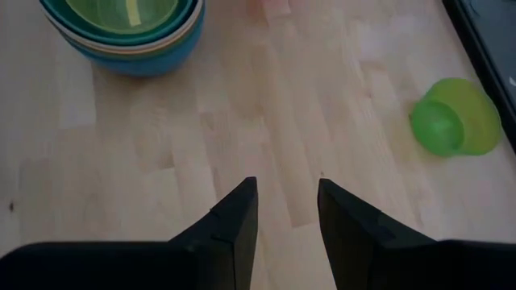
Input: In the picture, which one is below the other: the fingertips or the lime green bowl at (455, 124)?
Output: The fingertips.
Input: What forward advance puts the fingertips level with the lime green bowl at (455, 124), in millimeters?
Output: Approx. 301 millimeters.
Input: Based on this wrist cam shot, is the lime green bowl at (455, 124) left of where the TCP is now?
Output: Nope.
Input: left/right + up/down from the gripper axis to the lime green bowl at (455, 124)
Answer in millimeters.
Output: Right by 300 millimeters / down by 57 millimeters.
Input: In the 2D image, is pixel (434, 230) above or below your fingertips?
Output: Below.
